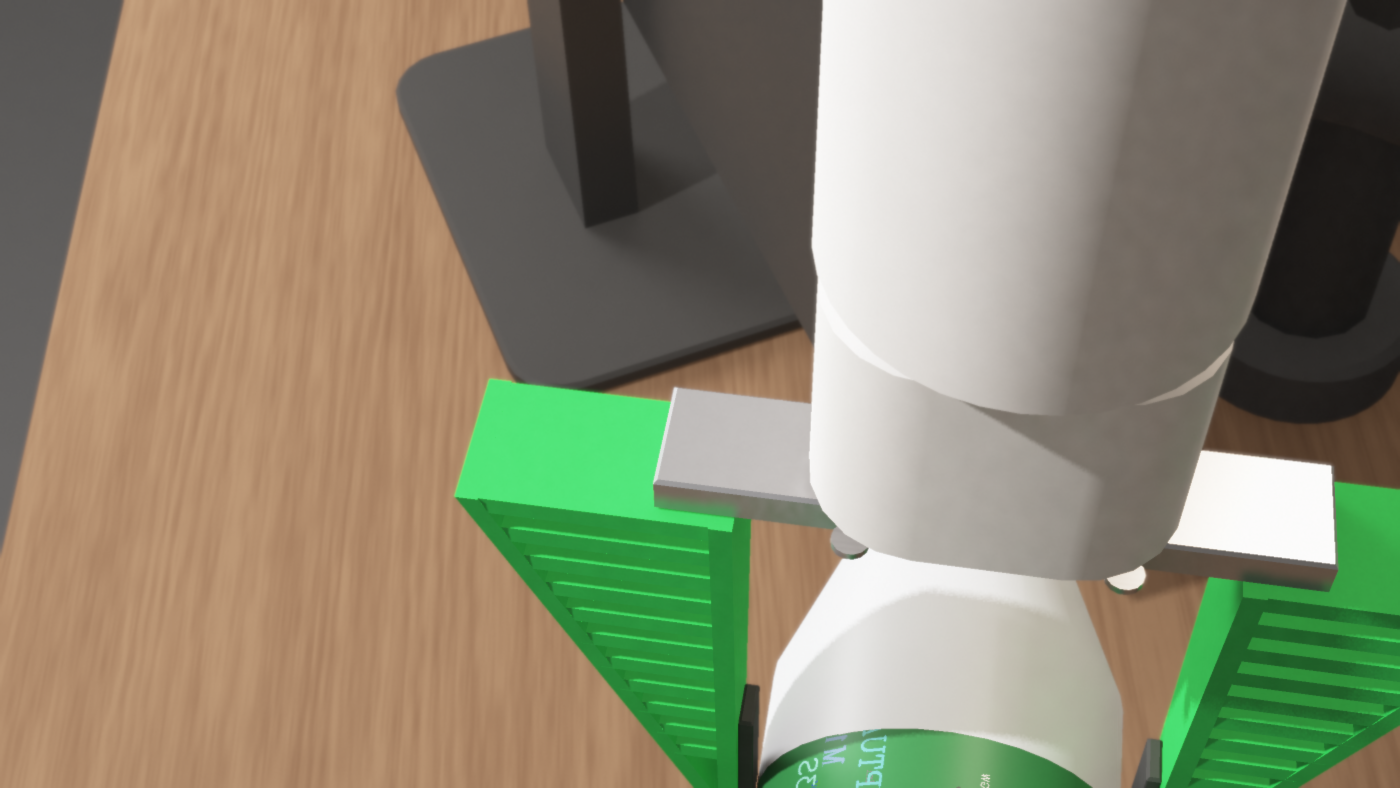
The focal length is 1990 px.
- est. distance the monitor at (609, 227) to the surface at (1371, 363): 32.2 centimeters
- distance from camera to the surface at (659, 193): 88.3 centimeters
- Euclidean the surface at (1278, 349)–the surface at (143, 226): 49.5 centimeters
